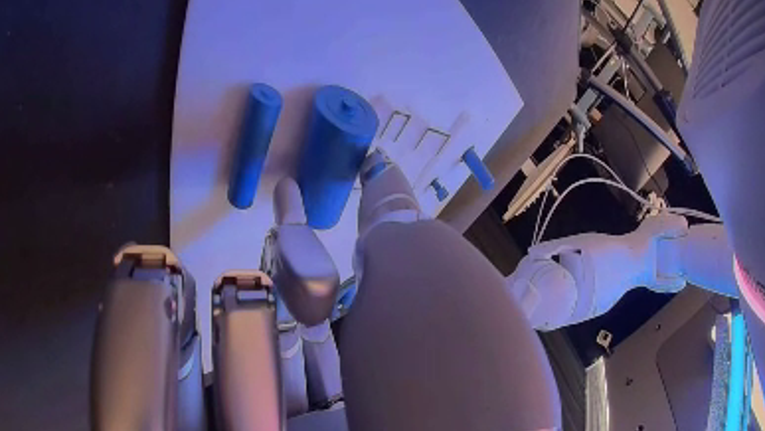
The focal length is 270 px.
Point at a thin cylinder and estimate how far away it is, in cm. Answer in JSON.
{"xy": [254, 143], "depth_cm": 10.4}
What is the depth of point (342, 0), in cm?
9.2
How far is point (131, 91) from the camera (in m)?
0.070
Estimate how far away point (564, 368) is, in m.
1.843
